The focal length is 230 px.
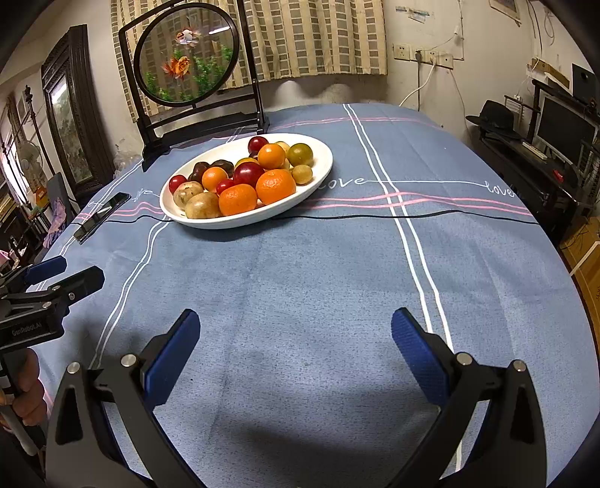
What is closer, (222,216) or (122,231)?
(222,216)

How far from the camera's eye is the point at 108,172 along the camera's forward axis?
1.155 meters

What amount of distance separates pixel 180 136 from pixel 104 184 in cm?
120.1

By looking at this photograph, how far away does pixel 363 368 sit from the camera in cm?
13.4

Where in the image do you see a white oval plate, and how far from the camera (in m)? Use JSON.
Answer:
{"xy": [239, 221], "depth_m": 0.227}

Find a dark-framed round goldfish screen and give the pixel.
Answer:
(188, 56)

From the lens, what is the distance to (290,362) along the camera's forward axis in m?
0.145

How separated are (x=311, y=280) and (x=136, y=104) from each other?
66.8 cm

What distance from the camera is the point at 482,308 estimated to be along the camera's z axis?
14.0 centimetres

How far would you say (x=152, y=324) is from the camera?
0.177 metres

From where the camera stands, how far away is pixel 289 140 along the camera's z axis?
37.2 cm

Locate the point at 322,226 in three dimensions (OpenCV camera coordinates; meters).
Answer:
(0.026, -0.019, 0.236)

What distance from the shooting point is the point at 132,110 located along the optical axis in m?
0.947

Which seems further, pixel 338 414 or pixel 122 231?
pixel 122 231

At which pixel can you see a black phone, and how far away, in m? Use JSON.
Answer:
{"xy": [99, 218], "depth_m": 0.345}

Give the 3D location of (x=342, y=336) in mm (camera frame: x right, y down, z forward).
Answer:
(32, 65, 154)

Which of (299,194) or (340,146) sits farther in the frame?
(340,146)

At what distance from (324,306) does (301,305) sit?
1.8 centimetres

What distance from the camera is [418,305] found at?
15.9 cm

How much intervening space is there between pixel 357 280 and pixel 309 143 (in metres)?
0.253
